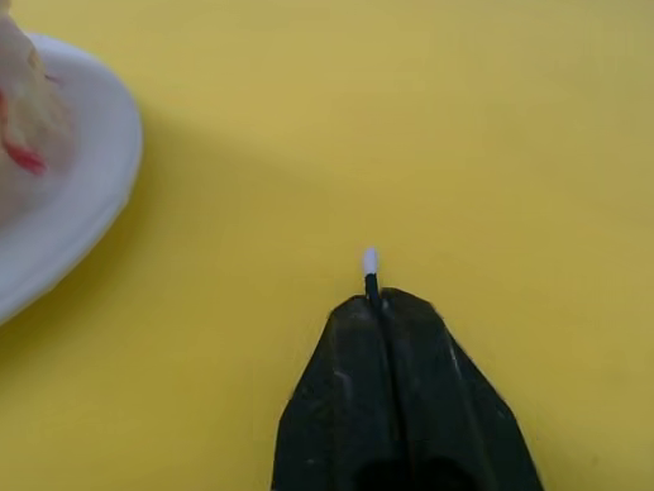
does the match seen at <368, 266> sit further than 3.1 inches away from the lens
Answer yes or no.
yes
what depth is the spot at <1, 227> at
4 inches
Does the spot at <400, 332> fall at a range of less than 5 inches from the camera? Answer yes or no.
yes
